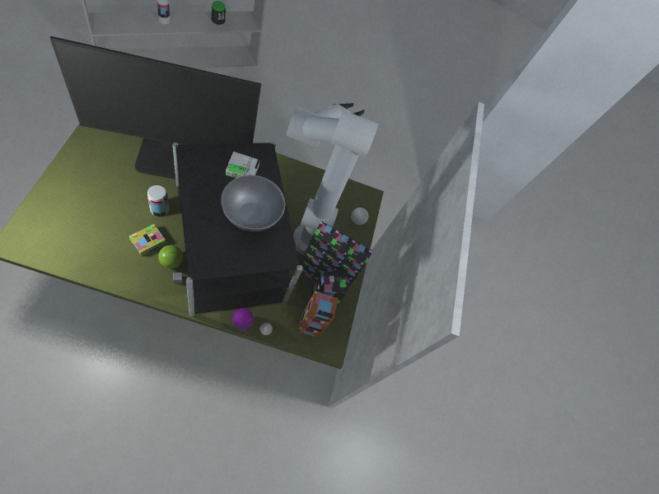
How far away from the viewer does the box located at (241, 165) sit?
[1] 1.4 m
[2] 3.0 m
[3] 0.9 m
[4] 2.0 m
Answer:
[1] 1.4 m
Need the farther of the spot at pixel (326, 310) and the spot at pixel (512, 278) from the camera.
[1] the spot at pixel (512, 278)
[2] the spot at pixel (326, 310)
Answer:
[1] the spot at pixel (512, 278)
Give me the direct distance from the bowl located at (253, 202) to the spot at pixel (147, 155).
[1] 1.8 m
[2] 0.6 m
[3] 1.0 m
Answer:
[2] 0.6 m
